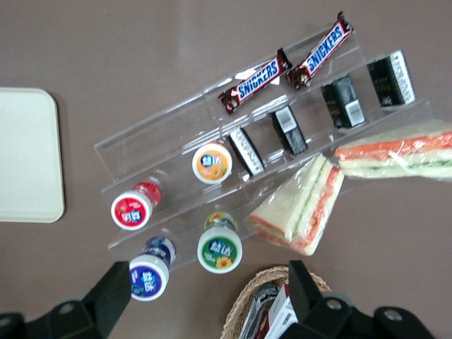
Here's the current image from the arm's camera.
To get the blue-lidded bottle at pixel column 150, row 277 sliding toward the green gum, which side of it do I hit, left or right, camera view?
left

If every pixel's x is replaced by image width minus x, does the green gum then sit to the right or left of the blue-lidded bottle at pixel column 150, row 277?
left

